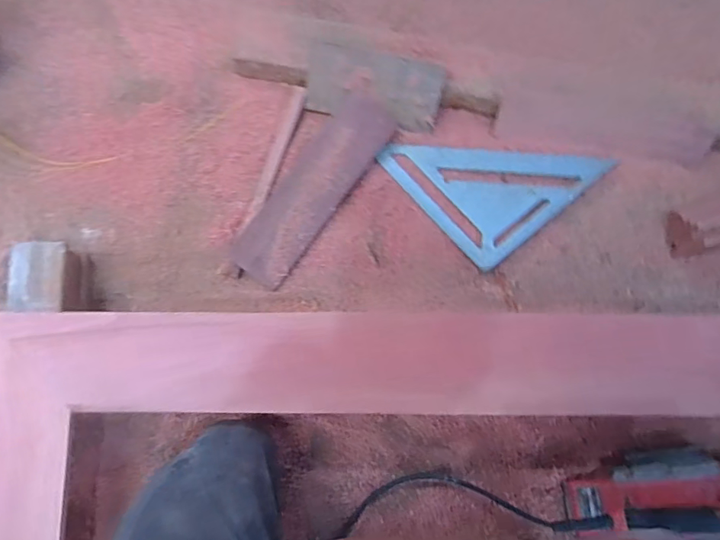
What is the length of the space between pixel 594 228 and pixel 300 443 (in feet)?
1.918

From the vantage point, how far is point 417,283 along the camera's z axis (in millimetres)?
792

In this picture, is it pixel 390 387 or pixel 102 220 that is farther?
pixel 102 220

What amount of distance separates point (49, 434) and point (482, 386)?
0.573 meters

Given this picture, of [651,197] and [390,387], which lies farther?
[651,197]

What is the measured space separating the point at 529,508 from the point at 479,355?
258 millimetres

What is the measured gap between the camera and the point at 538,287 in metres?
0.802

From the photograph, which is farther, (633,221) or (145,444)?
(633,221)

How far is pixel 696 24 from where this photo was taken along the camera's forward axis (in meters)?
0.984

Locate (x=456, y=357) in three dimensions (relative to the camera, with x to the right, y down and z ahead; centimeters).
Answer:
(12.7, 12.0, 65.7)

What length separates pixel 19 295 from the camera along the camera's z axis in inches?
26.86

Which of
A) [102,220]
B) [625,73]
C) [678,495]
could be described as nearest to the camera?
[678,495]

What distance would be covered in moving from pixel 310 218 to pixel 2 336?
0.462 m

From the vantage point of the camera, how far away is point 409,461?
2.356 feet

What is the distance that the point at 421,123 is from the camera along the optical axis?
0.854m

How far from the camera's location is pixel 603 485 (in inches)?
26.69

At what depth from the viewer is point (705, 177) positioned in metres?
0.845

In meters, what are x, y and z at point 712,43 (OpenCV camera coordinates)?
(0.617, -0.390, 0.952)

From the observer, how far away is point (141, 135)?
84.0 cm

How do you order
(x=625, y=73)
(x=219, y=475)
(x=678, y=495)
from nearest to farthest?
(x=219, y=475), (x=678, y=495), (x=625, y=73)

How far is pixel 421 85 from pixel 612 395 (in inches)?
22.10

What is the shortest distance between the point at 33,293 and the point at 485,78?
767mm

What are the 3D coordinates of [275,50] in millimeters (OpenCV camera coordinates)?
(-146, -366, 877)
